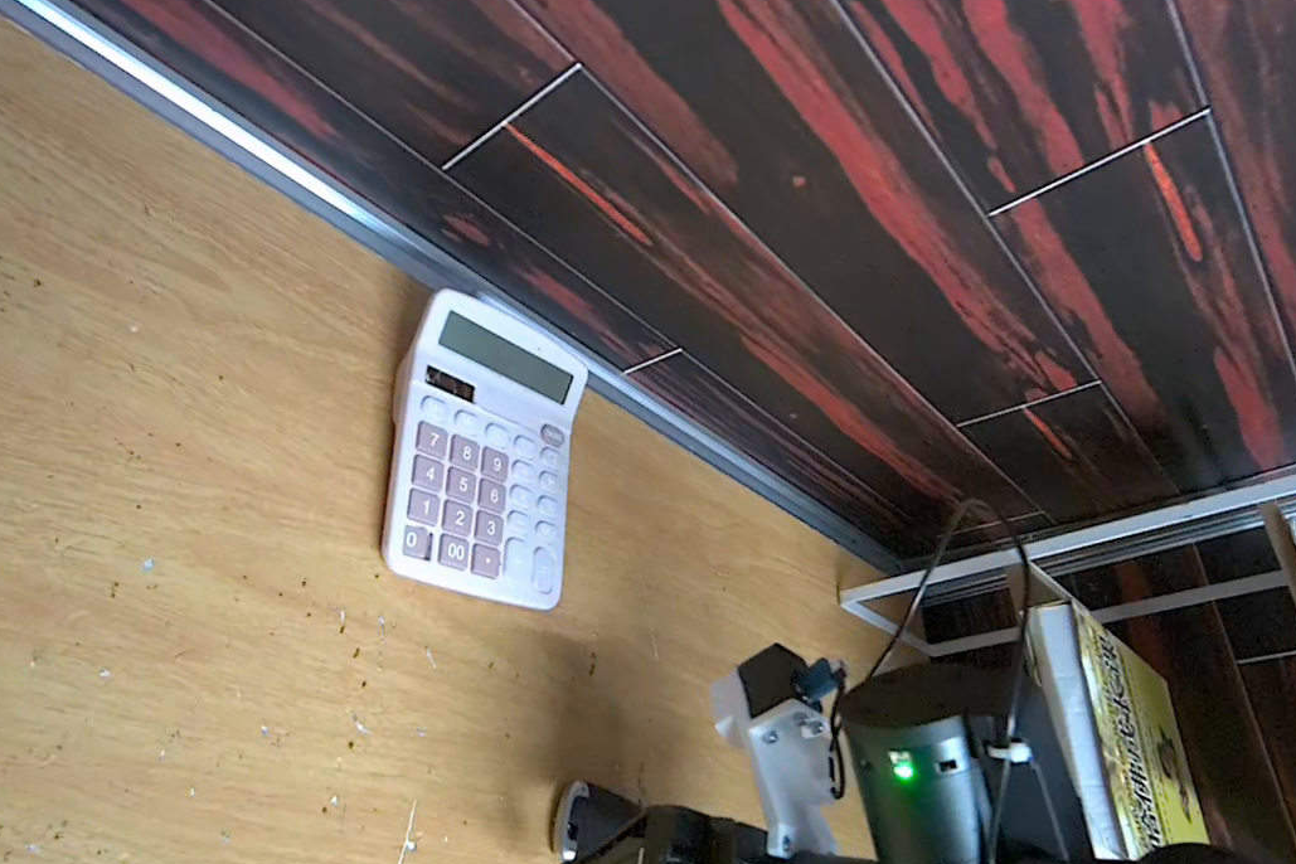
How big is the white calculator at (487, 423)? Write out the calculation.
Real span ≈ 15.1 cm
Opposite edges: (466, 592), (501, 312)
Span in the image = √((501 − 466)² + (592 − 312)²) = 282 px
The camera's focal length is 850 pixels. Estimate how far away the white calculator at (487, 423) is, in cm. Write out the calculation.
Distance from the camera = focal length × real span ÷ span in the image = 850 × 15.1 ÷ 282 = 45.5 cm
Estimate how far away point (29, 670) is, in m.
0.299
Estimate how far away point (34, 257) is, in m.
0.348
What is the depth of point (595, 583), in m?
0.547
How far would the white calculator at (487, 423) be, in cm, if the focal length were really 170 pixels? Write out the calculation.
Distance from the camera = focal length × real span ÷ span in the image = 170 × 15.1 ÷ 282 = 9.1 cm
